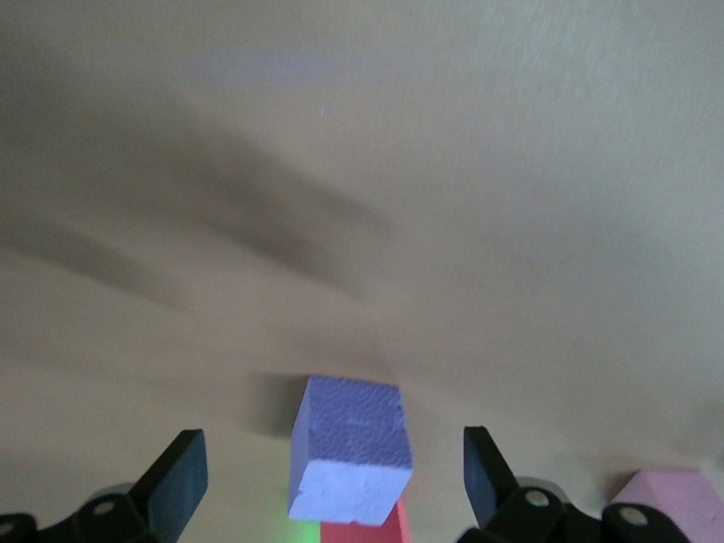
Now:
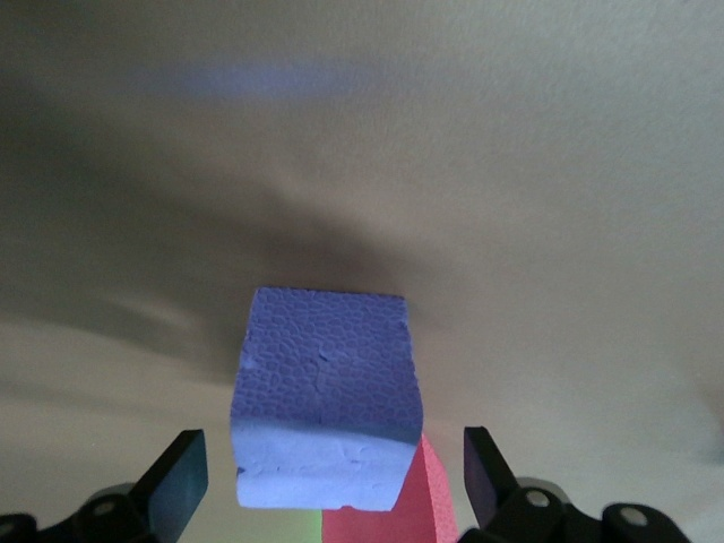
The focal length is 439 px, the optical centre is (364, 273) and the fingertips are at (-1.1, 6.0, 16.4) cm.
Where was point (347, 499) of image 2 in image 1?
[357, 515]
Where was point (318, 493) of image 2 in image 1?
[340, 510]
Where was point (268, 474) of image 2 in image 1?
[315, 496]
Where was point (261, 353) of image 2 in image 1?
[318, 420]
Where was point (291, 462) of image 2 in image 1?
[331, 489]
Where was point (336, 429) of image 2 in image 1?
[363, 469]
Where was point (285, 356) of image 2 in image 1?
[332, 423]
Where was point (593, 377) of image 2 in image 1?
[513, 445]
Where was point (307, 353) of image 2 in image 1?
[345, 421]
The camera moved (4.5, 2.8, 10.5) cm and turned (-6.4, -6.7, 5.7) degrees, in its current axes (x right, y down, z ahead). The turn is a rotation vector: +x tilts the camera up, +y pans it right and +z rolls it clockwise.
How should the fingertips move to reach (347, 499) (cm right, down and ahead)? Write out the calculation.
Same point in image 1: (357, 515)
Lens distortion: small
Corrected for the turn = (357, 515) rotated by (6.4, 6.7, -5.7) degrees = (428, 453)
Parallax in x = 428 - 347 = 81 px
Pixels from centre = 428 - 364 = 64 px
Depth = (focal length × move right - pixels from centre × move ahead) / parallax = (439 × 4.5 - 64 × 10.5) / 81 = (1975.5 - 672) / 81 = 1303.5 / 81 = 16.1 cm
Right of the camera = (x - centre x) × depth / focal length = (347 - 364) × 16.1 / 439 = -0.6 cm
Down from the camera = (y - centre y) × depth / focal length = (499 - 273) × 16.1 / 439 = 8.3 cm
From the fingertips = (right, down, depth) - fingertips = (-0.6, 8.3, 16.1) - (-1.1, 6.0, 16.4) = (0.5, 2.3, -0.3) cm
Would closing now pinch that exact spot? no
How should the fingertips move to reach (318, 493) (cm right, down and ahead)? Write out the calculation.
Same point in image 1: (340, 510)
Lens distortion: small
Corrected for the turn = (340, 510) rotated by (6.4, 6.7, -5.7) degrees = (411, 449)
Parallax in x = 411 - 318 = 93 px
Pixels from centre = 411 - 364 = 47 px
Depth = (focal length × move right - pixels from centre × move ahead) / parallax = (439 × 4.5 - 47 × 10.5) / 93 = (1975.5 - 493.5) / 93 = 1482 / 93 = 15.9 cm
Right of the camera = (x - centre x) × depth / focal length = (318 - 364) × 15.9 / 439 = -1.7 cm
Down from the camera = (y - centre y) × depth / focal length = (493 - 273) × 15.9 / 439 = 8.0 cm
From the fingertips = (right, down, depth) - fingertips = (-1.7, 8.0, 15.9) - (-1.1, 6.0, 16.4) = (-0.6, 2.0, -0.5) cm
Would closing now pinch that exact spot? no
